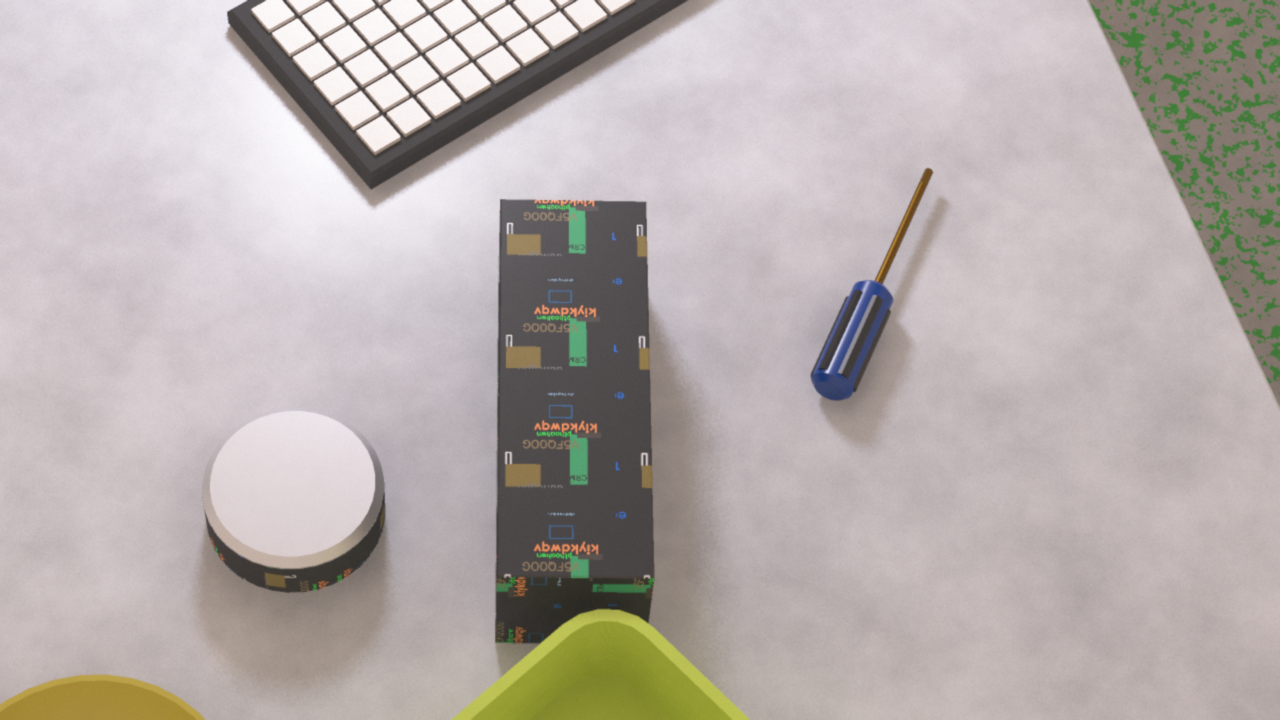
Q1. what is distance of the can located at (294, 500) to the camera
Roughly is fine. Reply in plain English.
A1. About 1.3 m from the camera.

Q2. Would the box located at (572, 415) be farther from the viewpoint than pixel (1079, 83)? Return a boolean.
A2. false

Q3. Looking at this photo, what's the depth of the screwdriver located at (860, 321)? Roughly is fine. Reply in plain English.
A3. About 1.4 m from the camera.

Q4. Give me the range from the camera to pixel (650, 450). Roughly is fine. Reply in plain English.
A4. That's 1.3 m.

